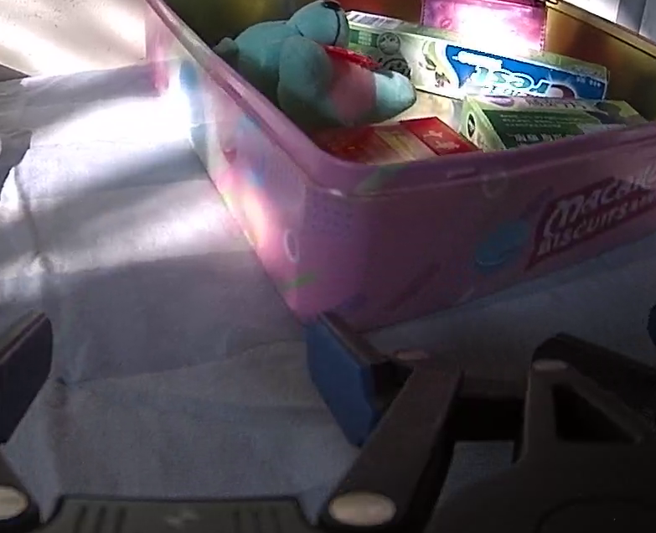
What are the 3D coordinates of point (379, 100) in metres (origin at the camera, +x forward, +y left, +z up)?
(0.331, -0.030, 0.088)

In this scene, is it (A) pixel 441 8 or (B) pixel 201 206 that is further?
(A) pixel 441 8

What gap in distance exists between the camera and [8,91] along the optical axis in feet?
1.260

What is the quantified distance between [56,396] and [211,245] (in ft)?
0.332

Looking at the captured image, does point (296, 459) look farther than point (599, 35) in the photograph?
No

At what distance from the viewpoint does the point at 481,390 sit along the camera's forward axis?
0.330 feet

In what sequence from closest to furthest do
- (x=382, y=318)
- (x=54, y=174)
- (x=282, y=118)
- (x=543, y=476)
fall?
1. (x=543, y=476)
2. (x=282, y=118)
3. (x=382, y=318)
4. (x=54, y=174)

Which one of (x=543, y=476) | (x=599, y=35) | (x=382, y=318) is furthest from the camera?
(x=599, y=35)

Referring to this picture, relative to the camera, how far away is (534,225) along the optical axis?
24.9 centimetres

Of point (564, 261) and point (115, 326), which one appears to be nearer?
point (115, 326)

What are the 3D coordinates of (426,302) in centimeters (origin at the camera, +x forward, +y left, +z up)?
(24.4, -3.9, -1.4)

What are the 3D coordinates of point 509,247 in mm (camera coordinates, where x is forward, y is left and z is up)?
(249, -75, 6)

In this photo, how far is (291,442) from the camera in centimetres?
19.8

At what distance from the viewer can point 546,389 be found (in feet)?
0.312

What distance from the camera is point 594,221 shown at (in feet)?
0.893

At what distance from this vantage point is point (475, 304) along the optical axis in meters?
0.258

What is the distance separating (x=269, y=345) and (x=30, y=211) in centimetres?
14.0

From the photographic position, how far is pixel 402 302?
23.8 cm

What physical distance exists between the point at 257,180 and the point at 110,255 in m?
0.073

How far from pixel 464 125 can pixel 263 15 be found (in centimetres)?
19.3

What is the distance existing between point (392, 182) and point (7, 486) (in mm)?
160

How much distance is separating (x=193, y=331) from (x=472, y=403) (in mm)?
150

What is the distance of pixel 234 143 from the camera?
0.871ft
